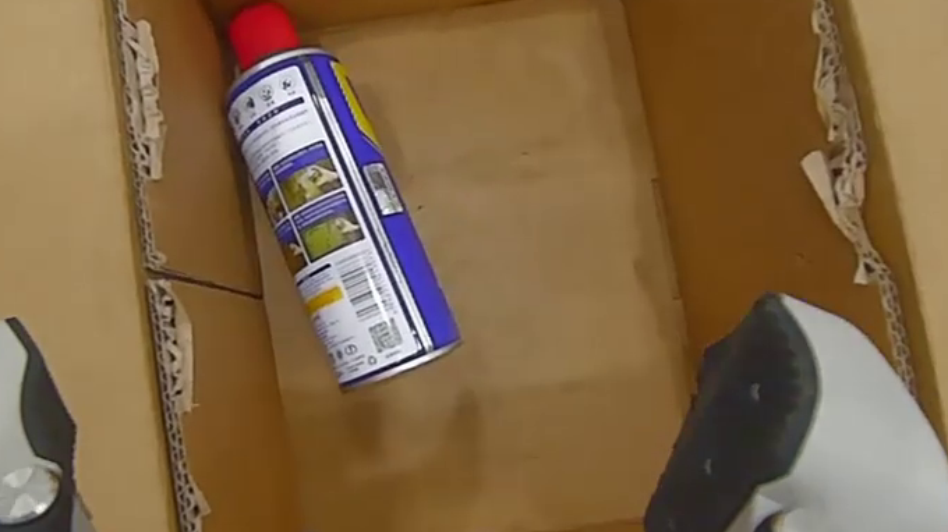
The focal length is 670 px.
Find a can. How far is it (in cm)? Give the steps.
Location: (338, 206)
Endpoints: (246, 4), (405, 372)
Apparent span = √((405 - 246)² + (372 - 4)²) = 401 px
Real span ≈ 19.6 cm
Distance = focal length × real span / apparent span = 670 × 19.6 / 401 = 32.7 cm
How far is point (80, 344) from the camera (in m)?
0.211
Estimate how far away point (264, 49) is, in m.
0.323
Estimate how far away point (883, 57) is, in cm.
19.7
